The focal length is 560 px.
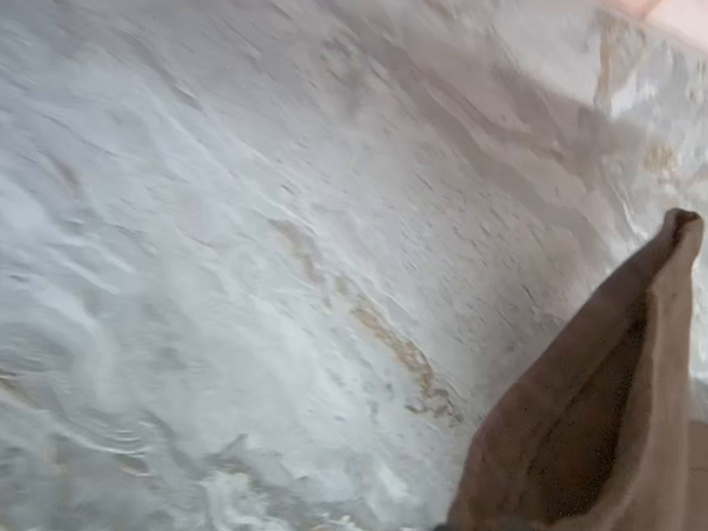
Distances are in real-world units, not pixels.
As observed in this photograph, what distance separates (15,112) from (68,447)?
0.13m

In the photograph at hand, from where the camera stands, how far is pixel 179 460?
0.839 ft

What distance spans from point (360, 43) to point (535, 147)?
10.4 centimetres

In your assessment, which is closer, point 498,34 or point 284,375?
point 284,375

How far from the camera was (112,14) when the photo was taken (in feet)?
0.91

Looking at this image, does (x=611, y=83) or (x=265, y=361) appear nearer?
(x=265, y=361)

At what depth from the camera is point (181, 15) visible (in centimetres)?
28.0

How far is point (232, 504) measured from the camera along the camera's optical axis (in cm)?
25.5

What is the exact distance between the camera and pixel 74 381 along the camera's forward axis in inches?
10.13

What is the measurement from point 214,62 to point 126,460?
0.543 feet

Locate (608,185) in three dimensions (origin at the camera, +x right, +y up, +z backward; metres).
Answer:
(0.141, 0.041, -0.284)

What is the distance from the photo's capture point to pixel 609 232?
0.28m

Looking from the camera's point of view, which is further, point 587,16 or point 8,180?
point 587,16

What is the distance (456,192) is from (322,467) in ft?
0.44

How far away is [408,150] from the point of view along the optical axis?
279mm

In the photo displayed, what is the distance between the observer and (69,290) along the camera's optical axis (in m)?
0.26

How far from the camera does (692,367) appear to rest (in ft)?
0.90

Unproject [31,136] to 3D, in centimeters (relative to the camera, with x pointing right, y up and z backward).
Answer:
(-13.1, 5.2, -26.8)

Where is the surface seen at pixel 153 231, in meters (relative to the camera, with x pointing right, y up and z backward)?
(-0.083, 0.015, -0.267)

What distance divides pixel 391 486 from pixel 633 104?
9.10 inches

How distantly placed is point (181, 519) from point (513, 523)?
0.644 ft
